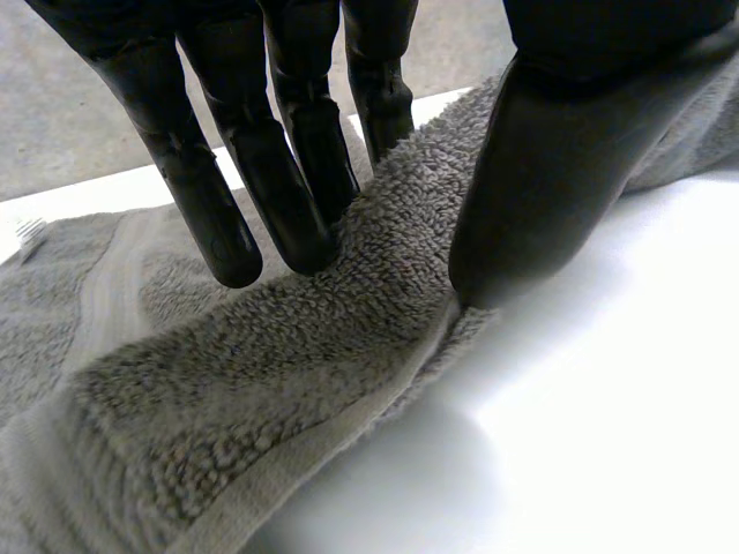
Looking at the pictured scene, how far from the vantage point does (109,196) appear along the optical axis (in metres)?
0.512

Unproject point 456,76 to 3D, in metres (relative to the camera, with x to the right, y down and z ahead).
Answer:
(0.171, -0.407, 0.898)

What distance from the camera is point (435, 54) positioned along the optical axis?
85.0cm

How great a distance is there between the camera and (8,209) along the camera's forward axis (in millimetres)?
500

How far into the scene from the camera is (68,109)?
533 mm

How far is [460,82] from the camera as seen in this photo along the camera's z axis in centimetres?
90.8

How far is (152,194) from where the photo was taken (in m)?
0.511

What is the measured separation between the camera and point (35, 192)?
0.537 metres

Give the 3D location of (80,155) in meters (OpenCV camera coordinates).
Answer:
(-0.358, -0.155, 0.555)

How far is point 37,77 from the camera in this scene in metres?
0.508

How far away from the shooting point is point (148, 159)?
0.602m

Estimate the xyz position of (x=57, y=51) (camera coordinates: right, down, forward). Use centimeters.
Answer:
(-35.6, -26.1, 51.1)
